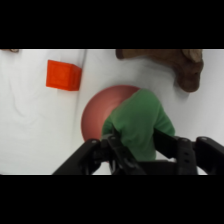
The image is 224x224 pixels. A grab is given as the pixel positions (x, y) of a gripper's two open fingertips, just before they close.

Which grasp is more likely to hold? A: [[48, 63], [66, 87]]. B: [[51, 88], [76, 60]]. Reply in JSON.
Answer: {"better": "B", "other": "finger_hits_object"}

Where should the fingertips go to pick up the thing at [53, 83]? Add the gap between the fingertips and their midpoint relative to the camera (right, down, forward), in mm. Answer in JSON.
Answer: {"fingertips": [[64, 57], [69, 96]], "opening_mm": 89, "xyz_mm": [-106, -84, 282]}

